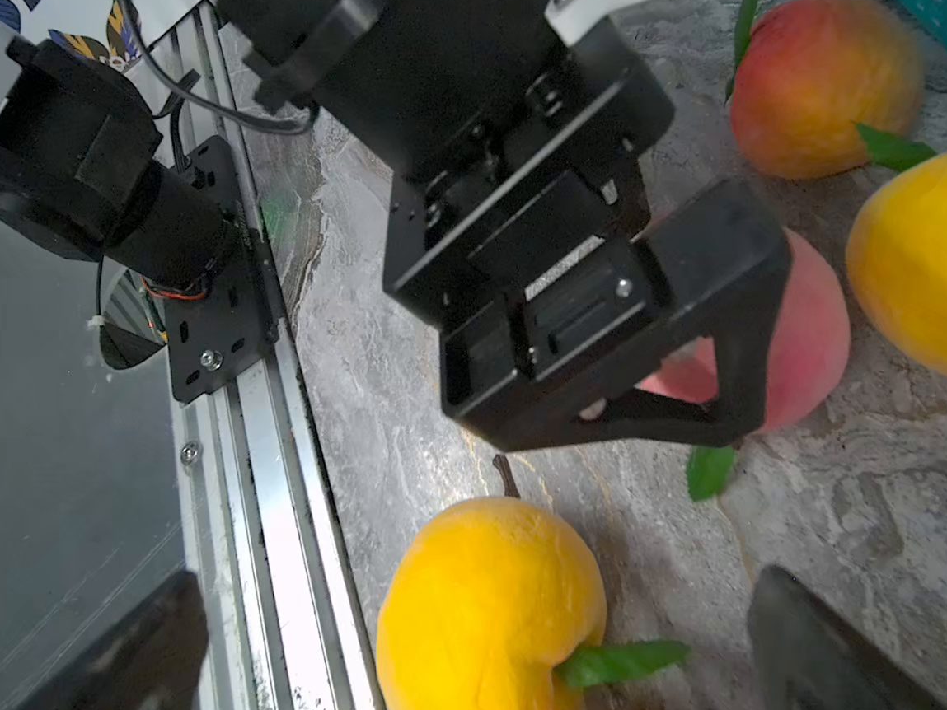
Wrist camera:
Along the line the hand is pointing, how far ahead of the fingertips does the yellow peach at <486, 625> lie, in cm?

4.1

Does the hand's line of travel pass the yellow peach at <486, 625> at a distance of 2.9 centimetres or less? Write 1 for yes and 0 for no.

0

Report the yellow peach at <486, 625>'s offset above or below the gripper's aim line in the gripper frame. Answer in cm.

6.8 down

